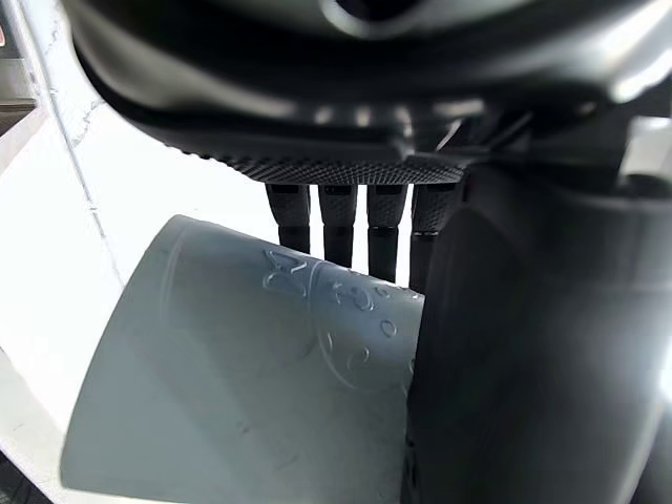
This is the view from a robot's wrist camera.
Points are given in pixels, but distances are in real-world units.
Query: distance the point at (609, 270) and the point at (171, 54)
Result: About 6.6 cm, straight-line.
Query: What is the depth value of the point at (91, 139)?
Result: About 61.3 cm.
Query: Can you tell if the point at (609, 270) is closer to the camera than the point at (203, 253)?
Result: yes
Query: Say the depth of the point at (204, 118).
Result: 5.5 cm.
